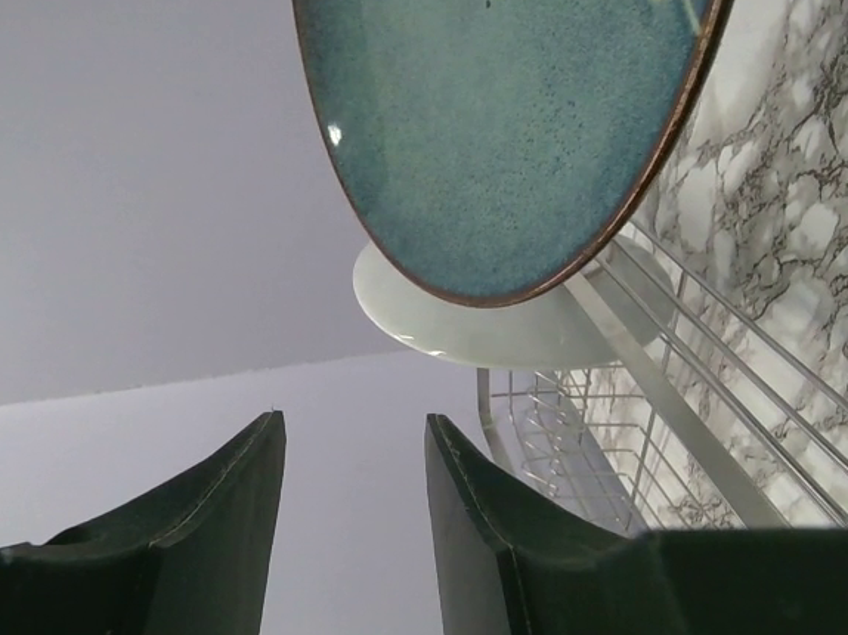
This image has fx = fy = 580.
Q: Looking at the image, how far left or right of the fingertips is the dish rack at <686, 433> (m)?
A: right: 0.132
Q: what is distance of the dish rack at <686, 433> to the camera
Answer in m.
A: 0.235
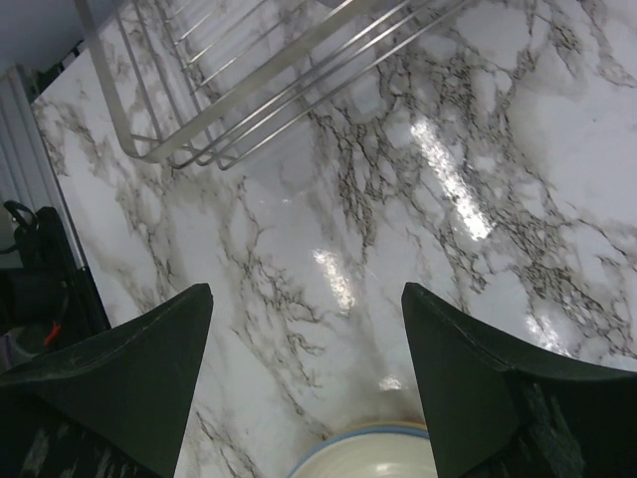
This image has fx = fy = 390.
Q: Looking at the image, how far left or right of the fingertips is the dish rack at <229, 74> (m)?
A: left: 0.079
Q: what is distance of the cream plate at <372, 455> to the camera
Answer in m.
A: 0.293
